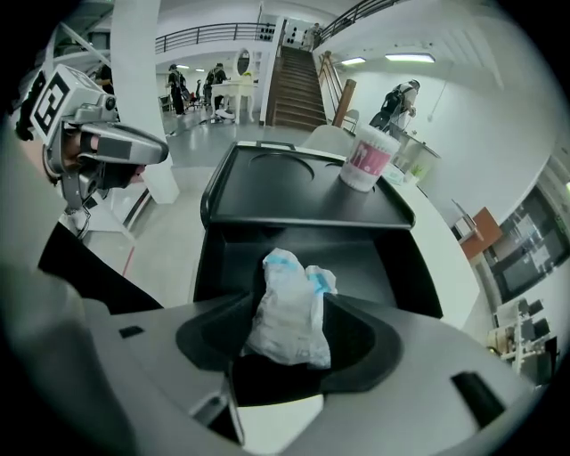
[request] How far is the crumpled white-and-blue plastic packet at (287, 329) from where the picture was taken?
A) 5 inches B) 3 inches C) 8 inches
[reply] B
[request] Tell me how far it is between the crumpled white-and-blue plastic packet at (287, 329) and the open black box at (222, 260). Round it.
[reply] 4 inches
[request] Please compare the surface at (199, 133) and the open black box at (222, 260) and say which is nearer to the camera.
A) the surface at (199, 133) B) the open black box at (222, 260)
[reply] B
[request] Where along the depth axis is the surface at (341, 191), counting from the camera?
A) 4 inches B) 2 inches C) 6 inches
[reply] C
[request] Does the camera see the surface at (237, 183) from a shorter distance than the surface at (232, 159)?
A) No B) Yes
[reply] B
